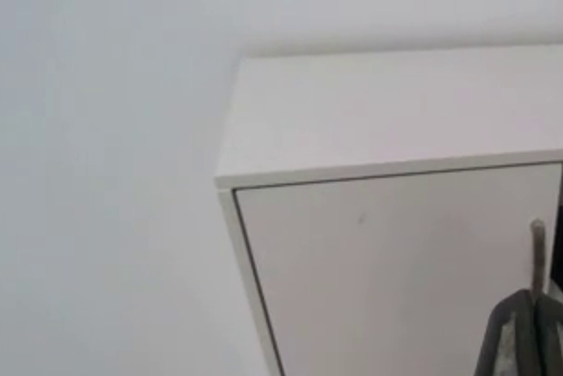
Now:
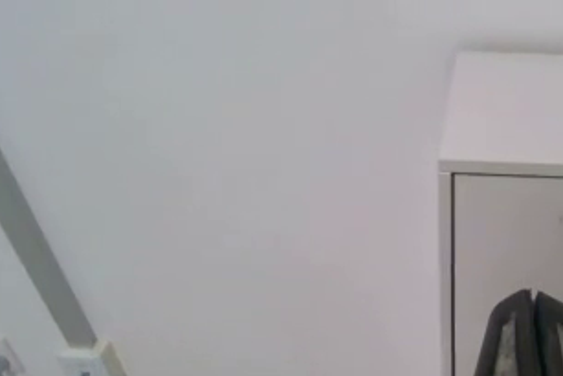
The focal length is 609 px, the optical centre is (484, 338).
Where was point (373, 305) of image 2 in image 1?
[208, 334]
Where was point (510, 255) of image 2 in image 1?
[316, 264]
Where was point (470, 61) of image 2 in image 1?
[254, 69]
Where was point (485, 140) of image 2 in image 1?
[265, 150]
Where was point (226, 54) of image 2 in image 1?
out of view
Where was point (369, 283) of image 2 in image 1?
[199, 312]
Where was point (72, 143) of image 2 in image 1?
out of view
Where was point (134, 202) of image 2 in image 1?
out of view
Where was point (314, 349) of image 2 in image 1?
out of view
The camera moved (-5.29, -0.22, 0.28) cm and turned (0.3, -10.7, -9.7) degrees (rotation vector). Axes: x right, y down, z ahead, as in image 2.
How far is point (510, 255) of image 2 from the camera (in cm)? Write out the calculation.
In image 1: (316, 264)
Lens distortion: small
Without the rotation = (316, 264) rotated by (-0.3, 10.7, 9.7) degrees = (447, 253)
Parallax in x = 447 − 510 = -63 px
Pixels from centre = 447 − 484 = -37 px
Depth = (focal length × move right − pixels from centre × move ahead) / parallax = (609 × (-5.29) − (-37) × 0.28) / (-63) = (-3221.61 − (-10.36)) / (-63) = -3211.25 / (-63) = 51.0 cm
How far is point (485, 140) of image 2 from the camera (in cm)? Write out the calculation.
In image 1: (265, 150)
Lens distortion: small
Without the rotation = (265, 150) rotated by (-0.3, 10.7, 9.7) degrees = (419, 138)
Parallax in x = 419 − 485 = -66 px
Pixels from centre = 419 − 484 = -65 px
Depth = (focal length × move right − pixels from centre × move ahead) / parallax = (609 × (-5.29) − (-65) × 0.28) / (-66) = (-3221.61 − (-18.2)) / (-66) = -3203.41 / (-66) = 48.5 cm
